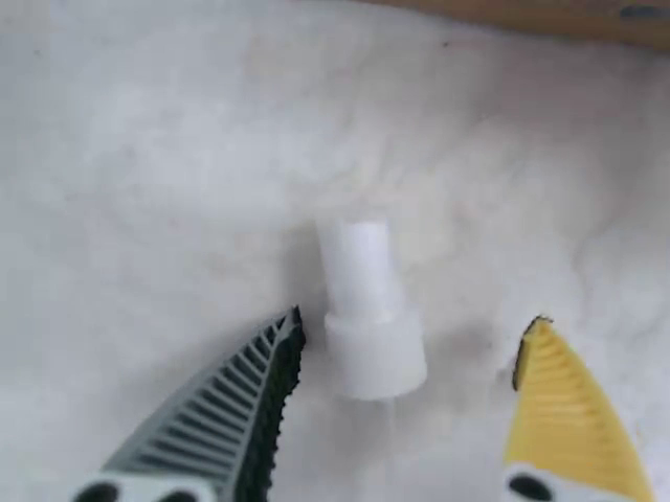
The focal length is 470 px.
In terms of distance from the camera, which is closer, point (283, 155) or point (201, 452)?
point (201, 452)

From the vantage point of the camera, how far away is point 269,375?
0.337ft

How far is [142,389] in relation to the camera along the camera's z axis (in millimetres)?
123

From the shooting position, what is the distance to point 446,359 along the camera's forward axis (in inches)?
5.20

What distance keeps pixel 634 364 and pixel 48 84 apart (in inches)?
6.81

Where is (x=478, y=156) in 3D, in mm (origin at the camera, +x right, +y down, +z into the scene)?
(38, -26, 125)

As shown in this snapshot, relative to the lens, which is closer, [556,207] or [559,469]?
[559,469]

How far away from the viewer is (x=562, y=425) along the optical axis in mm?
91

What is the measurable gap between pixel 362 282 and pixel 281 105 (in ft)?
0.16

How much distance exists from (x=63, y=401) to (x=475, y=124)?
128 mm

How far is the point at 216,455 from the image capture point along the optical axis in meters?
0.08

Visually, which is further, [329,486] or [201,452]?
[329,486]

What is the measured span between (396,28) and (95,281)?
0.10m

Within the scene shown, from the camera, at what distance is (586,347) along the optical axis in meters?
0.14

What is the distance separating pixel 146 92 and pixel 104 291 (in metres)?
0.05

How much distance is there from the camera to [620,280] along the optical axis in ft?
0.44

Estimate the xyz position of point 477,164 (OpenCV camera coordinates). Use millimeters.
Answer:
(37, -24, 125)

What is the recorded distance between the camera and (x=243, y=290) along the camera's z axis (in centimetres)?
12.2

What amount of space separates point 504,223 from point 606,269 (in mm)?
33

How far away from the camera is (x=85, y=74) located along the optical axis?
11.0cm

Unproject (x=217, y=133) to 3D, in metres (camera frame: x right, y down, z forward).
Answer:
(-0.029, -0.030, 0.115)
